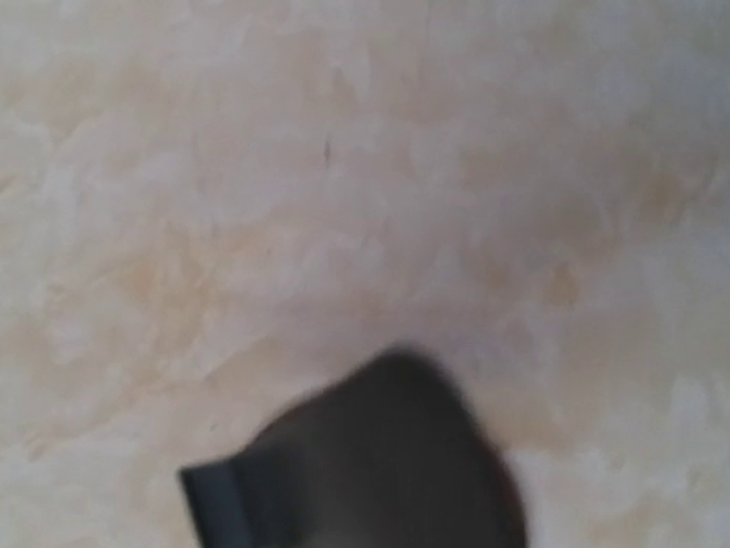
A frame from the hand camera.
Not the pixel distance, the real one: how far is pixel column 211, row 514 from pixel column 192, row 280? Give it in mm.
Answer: ~96 millimeters
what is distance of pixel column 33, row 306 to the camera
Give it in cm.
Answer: ~25.3 centimeters
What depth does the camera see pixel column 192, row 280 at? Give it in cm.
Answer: ~25.7 centimeters
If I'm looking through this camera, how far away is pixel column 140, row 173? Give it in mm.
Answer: ~266 millimeters
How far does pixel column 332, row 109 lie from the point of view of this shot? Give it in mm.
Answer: ~272 millimeters
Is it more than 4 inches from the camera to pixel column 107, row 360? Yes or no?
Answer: yes
